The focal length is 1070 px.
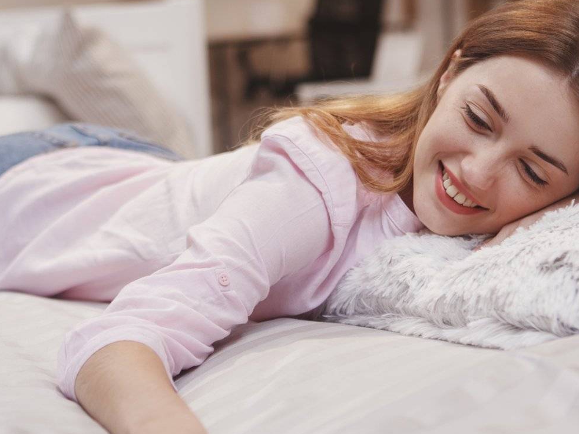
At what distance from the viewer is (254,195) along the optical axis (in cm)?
108

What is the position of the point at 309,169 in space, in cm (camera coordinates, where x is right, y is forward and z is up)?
(2, 110, 5)

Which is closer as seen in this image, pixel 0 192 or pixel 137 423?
pixel 137 423

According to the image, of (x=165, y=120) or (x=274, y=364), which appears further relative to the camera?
(x=165, y=120)

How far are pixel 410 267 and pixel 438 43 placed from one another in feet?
18.1

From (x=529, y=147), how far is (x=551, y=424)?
40 cm

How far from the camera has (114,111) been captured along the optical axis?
2.88 meters

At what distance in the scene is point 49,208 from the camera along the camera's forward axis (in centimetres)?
147

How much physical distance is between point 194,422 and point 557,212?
0.45 metres

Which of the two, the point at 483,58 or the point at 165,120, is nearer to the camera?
the point at 483,58

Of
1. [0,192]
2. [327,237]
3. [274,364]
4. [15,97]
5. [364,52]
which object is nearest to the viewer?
[274,364]

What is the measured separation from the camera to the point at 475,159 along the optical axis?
1076 millimetres

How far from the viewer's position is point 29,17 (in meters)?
3.17

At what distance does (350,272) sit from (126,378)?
1.16 ft

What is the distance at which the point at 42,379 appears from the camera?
0.99m

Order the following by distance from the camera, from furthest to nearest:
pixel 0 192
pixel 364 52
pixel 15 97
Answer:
1. pixel 364 52
2. pixel 15 97
3. pixel 0 192

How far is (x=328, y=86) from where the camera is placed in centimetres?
479

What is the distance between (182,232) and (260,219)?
246 mm

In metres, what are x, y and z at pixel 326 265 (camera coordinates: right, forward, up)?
(0.04, 1.16, -0.05)

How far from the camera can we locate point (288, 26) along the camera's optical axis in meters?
6.55

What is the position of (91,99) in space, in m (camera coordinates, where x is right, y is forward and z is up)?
(-0.53, 2.85, 0.31)

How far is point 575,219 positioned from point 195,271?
360 millimetres

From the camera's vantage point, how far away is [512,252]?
101 centimetres
